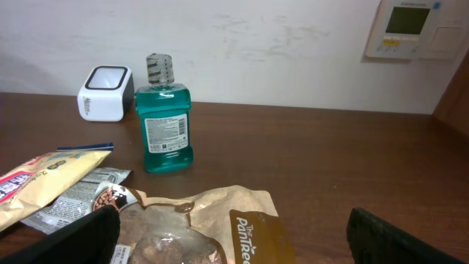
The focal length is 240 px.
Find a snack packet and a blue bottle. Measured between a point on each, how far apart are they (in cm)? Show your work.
Snack packet: at (33, 183), depth ≈ 26.3 cm
Blue bottle: at (163, 103), depth ≈ 31.9 cm
Gap in the image plane ≈ 16.2 cm
Depth gap = 31.9 − 26.3 = 5.6 cm
Distance = √(gap in the image plane² + depth gap²) = √(16.2² + 5.6²) = 17.1 cm
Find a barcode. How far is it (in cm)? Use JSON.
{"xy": [181, 120], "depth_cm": 34.3}
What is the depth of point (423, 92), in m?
0.632
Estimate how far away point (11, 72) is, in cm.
59.3
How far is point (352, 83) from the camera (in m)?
0.618
